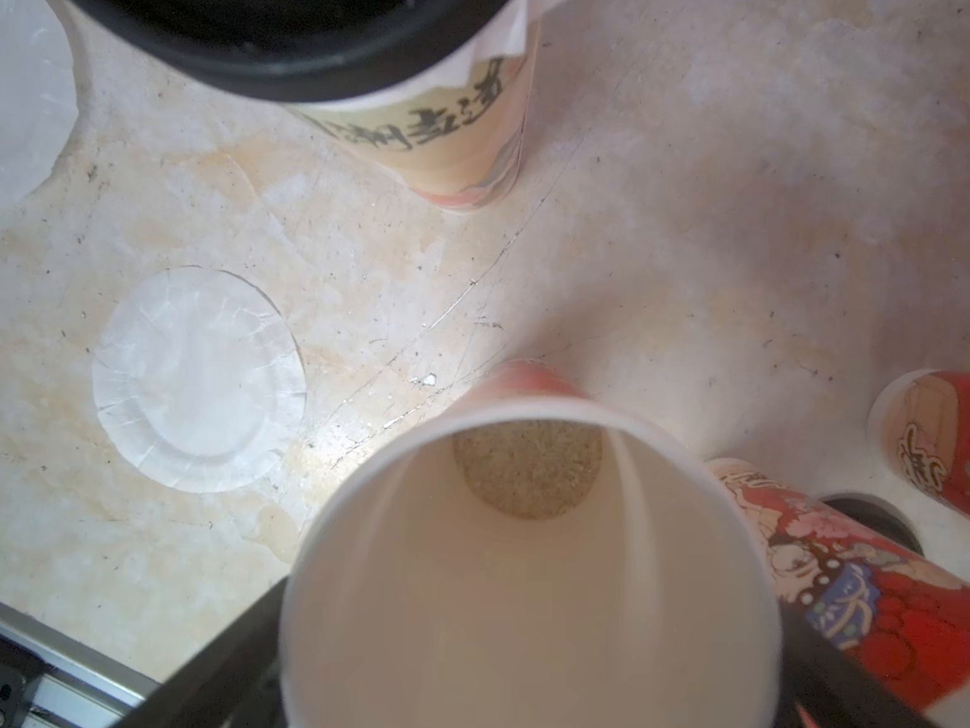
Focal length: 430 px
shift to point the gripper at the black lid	left: 3cm / up: 10cm
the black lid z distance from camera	6cm
